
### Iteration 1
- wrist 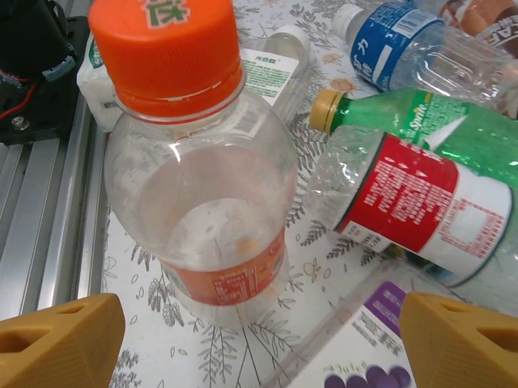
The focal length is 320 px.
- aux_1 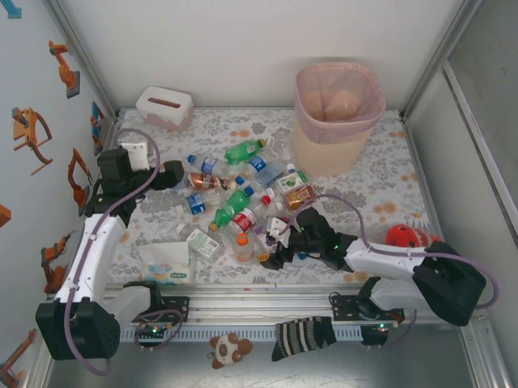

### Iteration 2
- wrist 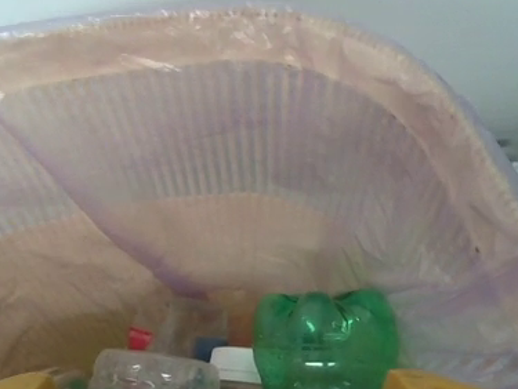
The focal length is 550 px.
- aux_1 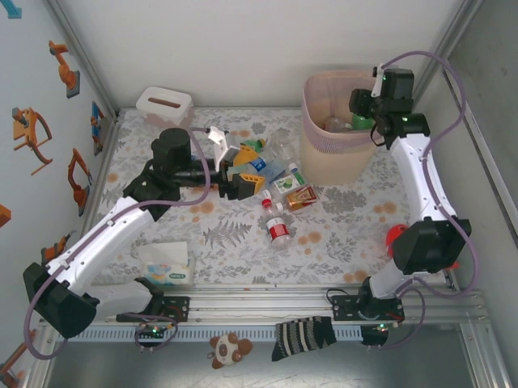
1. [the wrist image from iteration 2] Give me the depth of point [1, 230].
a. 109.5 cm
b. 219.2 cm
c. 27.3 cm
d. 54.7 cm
c
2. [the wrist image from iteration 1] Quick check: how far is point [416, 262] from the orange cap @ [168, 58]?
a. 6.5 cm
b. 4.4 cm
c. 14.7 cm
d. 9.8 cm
c
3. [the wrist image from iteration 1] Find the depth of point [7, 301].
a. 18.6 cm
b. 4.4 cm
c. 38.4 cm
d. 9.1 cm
a
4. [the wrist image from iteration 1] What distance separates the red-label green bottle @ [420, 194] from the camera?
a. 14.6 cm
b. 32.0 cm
a
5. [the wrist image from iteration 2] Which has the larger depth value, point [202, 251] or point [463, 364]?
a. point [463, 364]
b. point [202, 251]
b
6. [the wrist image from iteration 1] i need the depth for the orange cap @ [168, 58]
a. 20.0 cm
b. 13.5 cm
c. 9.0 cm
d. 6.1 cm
d
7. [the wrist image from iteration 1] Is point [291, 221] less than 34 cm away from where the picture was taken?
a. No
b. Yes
b
